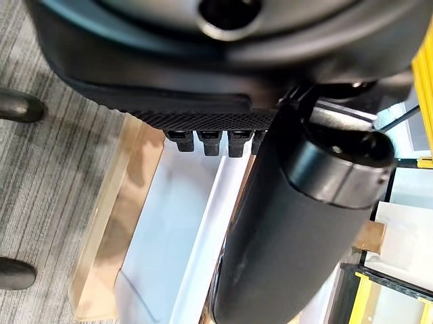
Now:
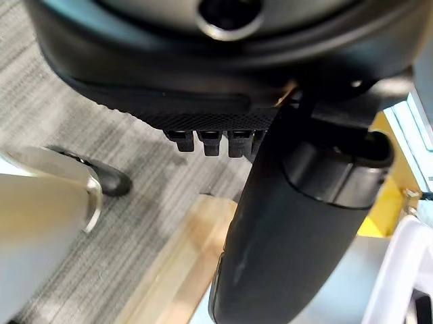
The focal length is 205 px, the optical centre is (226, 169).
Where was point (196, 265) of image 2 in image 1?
[132, 165]
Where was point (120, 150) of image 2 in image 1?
[15, 71]
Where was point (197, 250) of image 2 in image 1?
[130, 154]
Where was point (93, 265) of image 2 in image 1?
[38, 192]
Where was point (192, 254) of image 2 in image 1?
[127, 158]
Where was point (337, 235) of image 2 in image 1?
on the gripper
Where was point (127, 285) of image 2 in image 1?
[82, 203]
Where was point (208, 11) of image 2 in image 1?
on the gripper
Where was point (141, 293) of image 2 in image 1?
[96, 205]
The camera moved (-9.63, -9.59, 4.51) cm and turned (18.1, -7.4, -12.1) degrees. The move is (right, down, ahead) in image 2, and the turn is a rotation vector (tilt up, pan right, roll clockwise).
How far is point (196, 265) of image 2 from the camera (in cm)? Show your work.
Same point in image 1: (132, 165)
Lens distortion: small
With the camera's turn undone = (132, 165) rotated by (-18.1, 7.4, 12.1) degrees = (156, 213)
Disparity in y = 213 - 265 = -52 px
Pixels from centre = 213 - 169 = 44 px
Depth = (focal length × move down - pixels from centre × move ahead) / disparity = (205 × (-9.59) - 44 × 4.51) / (-52) = (-1965.95 - 198.44) / (-52) = -2164.39 / (-52) = 41.6 cm
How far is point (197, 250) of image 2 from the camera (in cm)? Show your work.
Same point in image 1: (130, 154)
Lens distortion: small
With the camera's turn undone = (130, 154) rotated by (-18.1, 7.4, 12.1) degrees = (158, 202)
Disparity in y = 202 - 250 = -48 px
Pixels from centre = 202 - 169 = 33 px
Depth = (focal length × move down - pixels from centre × move ahead) / disparity = (205 × (-9.59) - 33 × 4.51) / (-48) = (-1965.95 - 148.83) / (-48) = -2114.78 / (-48) = 44.1 cm
